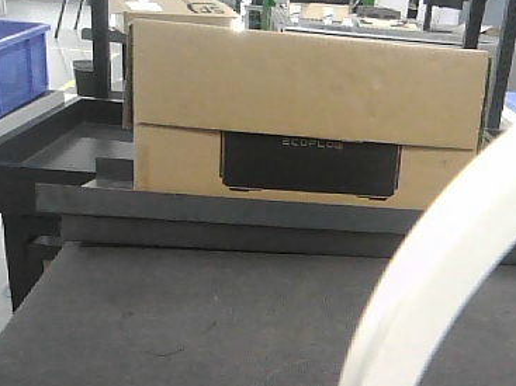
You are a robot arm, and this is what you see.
The cardboard box at (273,115) is roughly 21 cm across.
The actual length of the cardboard box at (273,115) is close to 45 cm.
